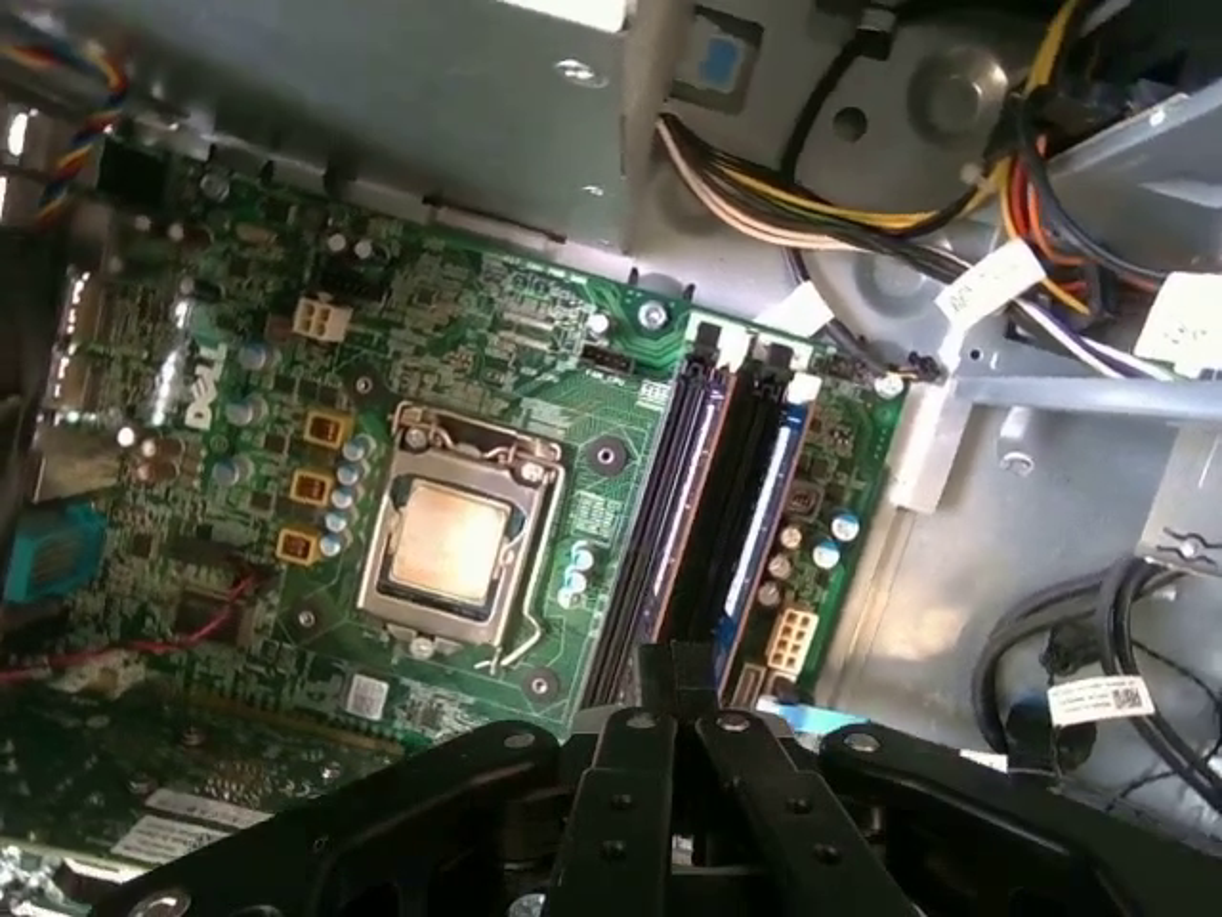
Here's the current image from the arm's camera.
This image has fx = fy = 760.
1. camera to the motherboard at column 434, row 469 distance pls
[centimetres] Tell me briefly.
The estimated depth of the motherboard at column 434, row 469 from the camera is 22.2 cm.
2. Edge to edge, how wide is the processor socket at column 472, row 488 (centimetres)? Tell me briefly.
To fit around the processor socket at column 472, row 488, the fingers should spread 5.0 cm.
